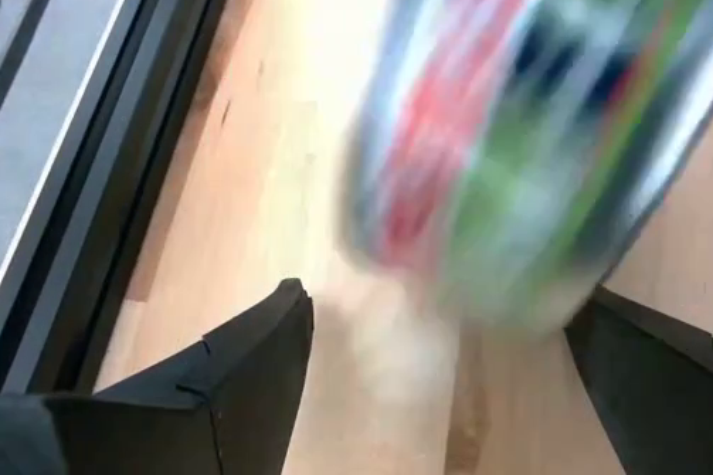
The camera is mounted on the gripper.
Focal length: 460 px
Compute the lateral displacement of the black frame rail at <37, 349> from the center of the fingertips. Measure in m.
Roughly 0.099 m left.
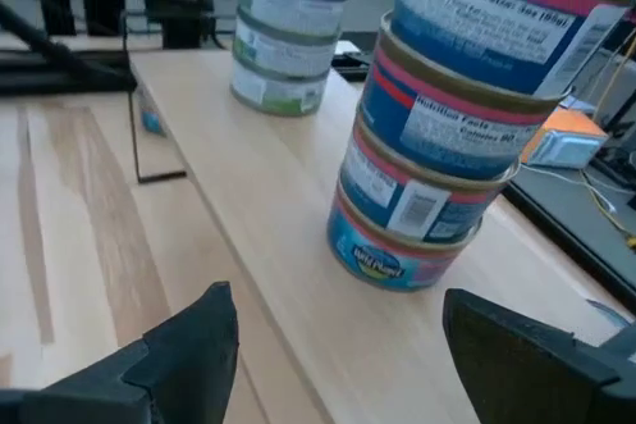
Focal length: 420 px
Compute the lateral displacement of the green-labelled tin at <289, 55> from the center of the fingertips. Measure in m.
Roughly 0.025 m left.
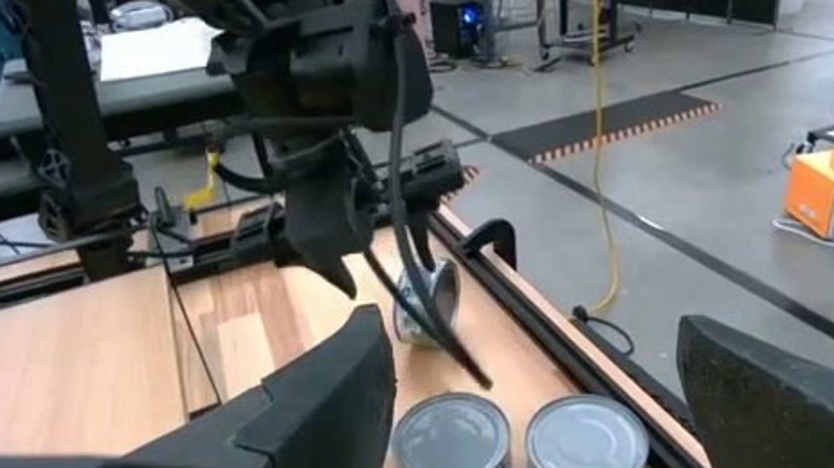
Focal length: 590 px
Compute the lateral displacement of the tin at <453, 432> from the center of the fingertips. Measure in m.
Roughly 0.036 m left.
